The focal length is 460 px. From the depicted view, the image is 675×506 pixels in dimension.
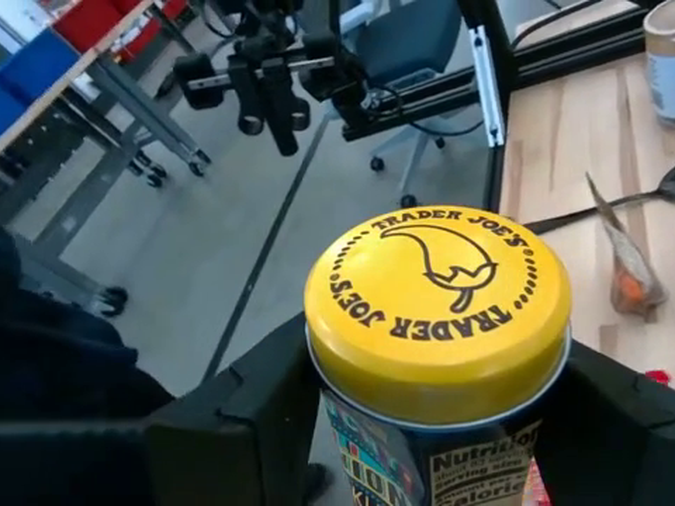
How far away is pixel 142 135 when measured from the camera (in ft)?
11.12

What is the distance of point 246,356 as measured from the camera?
8.0 centimetres

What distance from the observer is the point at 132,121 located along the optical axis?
343.1 centimetres

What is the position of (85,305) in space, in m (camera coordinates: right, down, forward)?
(-1.418, 0.299, 2.691)

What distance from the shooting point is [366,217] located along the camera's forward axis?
2029mm

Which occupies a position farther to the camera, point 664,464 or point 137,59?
point 137,59

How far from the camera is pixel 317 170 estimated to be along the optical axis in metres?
2.51

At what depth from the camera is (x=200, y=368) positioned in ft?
6.58

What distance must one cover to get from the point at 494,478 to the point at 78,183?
3.59 metres

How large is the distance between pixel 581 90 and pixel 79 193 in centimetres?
323.3

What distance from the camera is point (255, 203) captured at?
267.1 cm

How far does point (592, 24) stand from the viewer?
587 mm

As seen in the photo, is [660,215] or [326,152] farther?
[326,152]

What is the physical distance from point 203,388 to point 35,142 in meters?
3.66

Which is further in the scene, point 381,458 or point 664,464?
point 381,458

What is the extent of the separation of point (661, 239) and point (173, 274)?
257.6 cm

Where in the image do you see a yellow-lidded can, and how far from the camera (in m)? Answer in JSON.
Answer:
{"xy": [439, 301], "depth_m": 0.073}

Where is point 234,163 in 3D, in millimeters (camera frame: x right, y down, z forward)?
(-698, -610, 3191)
